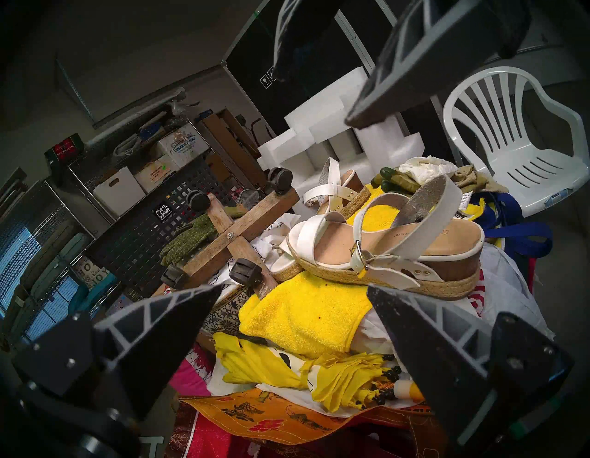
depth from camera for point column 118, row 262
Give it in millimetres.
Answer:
594
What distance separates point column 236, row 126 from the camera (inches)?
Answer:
115.6
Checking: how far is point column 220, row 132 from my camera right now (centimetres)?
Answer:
269.3
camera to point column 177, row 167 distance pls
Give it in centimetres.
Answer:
205.7
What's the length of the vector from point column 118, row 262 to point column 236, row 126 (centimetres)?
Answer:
276.9
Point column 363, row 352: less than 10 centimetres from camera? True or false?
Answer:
False.
